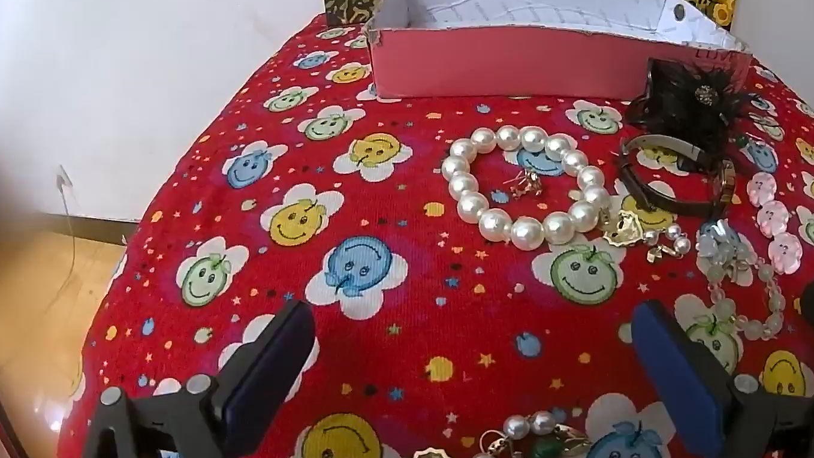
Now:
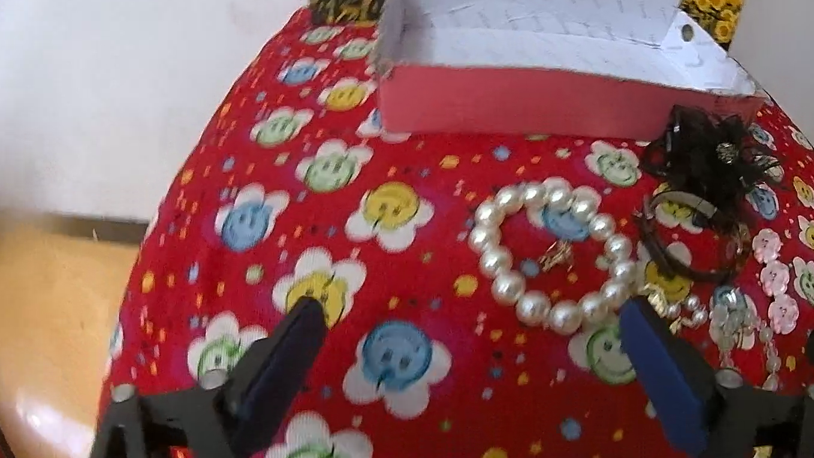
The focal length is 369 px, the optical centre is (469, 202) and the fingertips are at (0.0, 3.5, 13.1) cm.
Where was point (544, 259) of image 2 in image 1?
[515, 189]
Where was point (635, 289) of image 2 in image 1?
[607, 215]
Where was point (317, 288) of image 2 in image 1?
[299, 212]
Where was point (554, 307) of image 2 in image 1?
[515, 222]
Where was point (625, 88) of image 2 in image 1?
[599, 43]
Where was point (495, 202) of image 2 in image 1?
[468, 141]
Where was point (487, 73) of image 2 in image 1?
[468, 33]
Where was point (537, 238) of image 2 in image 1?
[511, 173]
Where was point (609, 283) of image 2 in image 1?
[577, 205]
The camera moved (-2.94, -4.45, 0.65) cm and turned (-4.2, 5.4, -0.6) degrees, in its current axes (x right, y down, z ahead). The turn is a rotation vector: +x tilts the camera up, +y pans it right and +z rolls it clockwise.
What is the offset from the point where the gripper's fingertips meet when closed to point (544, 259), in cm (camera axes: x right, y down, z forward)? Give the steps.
Same point in image 1: (515, 189)
Lens distortion: small
With the camera's turn undone = (515, 189) rotated by (4.2, -5.4, 0.6) degrees = (480, 162)
Disparity in y = 162 - 259 = -97 px
Pixels from centre = 162 - 202 = -40 px
Depth = (focal length * move down - pixels from centre * move ahead) / disparity = (369 * (-4.45) - (-40) * 0.65) / (-97) = (-1642.05 - (-26)) / (-97) = -1616.05 / (-97) = 16.7 cm
Right of the camera = (x - centre x) * depth / focal length = (544 - 469) * 16.7 / 369 = 3.4 cm
Down from the camera = (y - centre y) * depth / focal length = (259 - 202) * 16.7 / 369 = 2.6 cm
Offset = (right, down, depth) - fingertips = (3.4, 2.6, 16.7) - (0.0, 3.5, 13.1) = (3.4, -0.9, 3.6) cm
If I closed now, would that point be between the fingertips? no
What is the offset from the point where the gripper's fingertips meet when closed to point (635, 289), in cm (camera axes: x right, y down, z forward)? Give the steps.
Same point in image 1: (607, 215)
Lens distortion: too large to triangulate
Estimated depth: about 15.3 cm
Right of the camera: about 7.6 cm
Down from the camera: about 4.0 cm
Offset = (right, down, depth) - fingertips = (7.6, 4.0, 15.3) - (0.0, 3.5, 13.1) = (7.6, 0.5, 2.2) cm
If I closed now, would that point be between the fingertips? no
